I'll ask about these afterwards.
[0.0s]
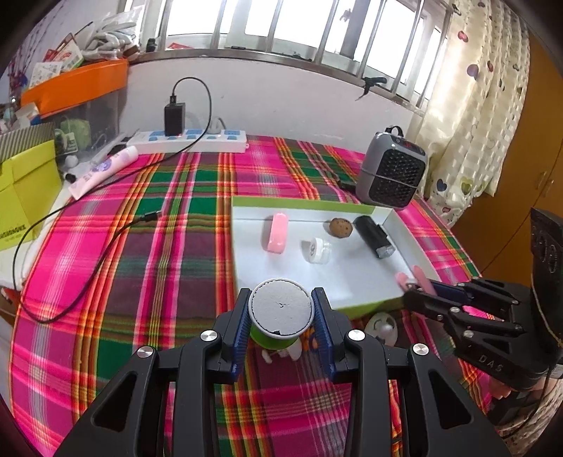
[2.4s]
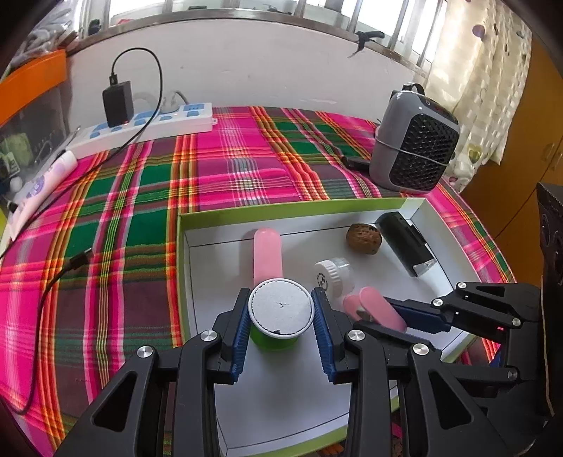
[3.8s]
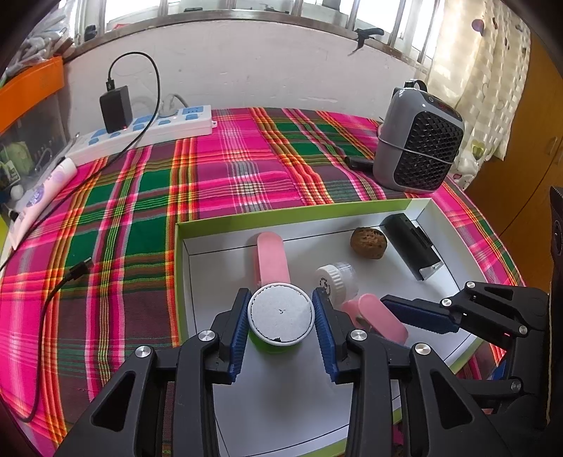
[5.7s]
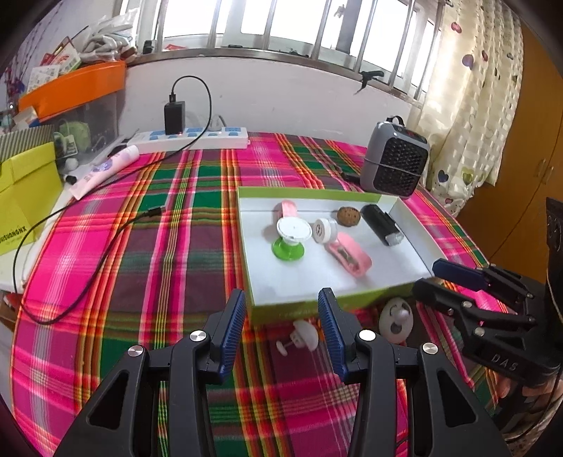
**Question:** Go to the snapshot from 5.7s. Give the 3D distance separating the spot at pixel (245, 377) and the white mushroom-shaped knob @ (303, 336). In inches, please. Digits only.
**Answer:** 2.1

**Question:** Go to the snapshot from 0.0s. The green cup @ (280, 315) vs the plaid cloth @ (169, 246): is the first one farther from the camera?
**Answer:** no

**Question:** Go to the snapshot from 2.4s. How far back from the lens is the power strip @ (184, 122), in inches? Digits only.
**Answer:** 9.9

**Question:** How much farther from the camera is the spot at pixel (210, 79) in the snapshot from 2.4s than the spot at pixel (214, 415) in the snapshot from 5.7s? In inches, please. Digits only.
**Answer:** 9.5

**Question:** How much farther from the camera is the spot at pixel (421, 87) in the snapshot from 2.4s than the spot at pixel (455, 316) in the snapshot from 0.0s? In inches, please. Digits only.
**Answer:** 3.2

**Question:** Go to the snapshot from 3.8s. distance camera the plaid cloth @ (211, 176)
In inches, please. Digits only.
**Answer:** 8.3

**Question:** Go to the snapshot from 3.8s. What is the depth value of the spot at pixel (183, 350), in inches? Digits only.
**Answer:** 2.6

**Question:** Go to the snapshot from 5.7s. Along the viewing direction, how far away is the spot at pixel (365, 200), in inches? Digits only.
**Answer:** 11.3

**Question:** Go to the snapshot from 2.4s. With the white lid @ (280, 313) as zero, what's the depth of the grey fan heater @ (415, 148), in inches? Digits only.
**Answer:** 3.6

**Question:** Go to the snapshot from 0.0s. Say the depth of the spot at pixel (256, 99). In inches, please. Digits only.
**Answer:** 19.0

